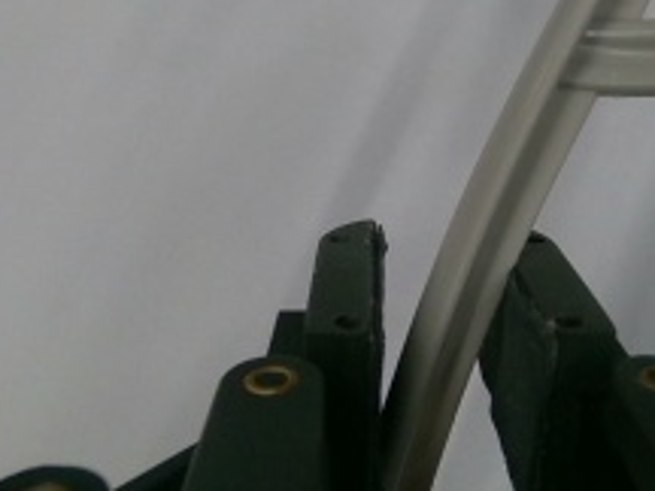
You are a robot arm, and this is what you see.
What's the z-distance of the surface at (262, 231) from the camera? Answer: 19.1 cm
How far apart are the surface at (413, 25) and the surface at (235, 234) in real space, point to point? Answer: 8.3 cm
At what distance from the camera does the surface at (313, 95) appear? Answer: 20.1 cm
